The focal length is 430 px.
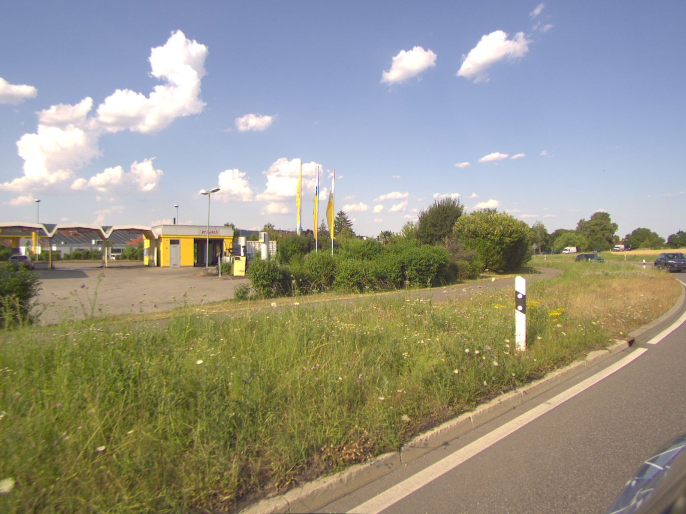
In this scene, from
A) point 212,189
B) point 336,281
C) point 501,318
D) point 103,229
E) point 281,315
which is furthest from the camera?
point 103,229

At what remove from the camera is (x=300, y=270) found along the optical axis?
49.7 feet

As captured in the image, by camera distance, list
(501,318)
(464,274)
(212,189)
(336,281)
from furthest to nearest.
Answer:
(212,189) → (464,274) → (336,281) → (501,318)

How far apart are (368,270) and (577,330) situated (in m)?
9.34

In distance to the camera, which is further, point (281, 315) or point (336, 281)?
point (336, 281)

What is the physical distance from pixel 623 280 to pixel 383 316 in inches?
703

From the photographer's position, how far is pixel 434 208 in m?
62.1

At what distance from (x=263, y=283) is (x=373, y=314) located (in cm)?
720

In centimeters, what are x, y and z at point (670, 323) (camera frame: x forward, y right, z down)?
(954, 694, 135)

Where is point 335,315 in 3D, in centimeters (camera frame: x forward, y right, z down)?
(706, -13, 93)

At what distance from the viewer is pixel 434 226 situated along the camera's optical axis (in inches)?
2455

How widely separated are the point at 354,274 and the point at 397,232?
207 feet

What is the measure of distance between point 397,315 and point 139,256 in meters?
63.0

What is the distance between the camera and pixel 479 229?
2739 cm

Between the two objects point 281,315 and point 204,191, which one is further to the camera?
point 204,191

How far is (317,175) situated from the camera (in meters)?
38.3

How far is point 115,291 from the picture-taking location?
2085 centimetres

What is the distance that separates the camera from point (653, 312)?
9731 millimetres

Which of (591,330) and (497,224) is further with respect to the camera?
(497,224)

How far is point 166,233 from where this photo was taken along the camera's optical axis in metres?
44.1

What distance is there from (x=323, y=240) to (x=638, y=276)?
197 feet

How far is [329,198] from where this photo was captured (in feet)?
132

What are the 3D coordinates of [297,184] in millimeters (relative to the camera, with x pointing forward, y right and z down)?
(36869, -4022, -6086)
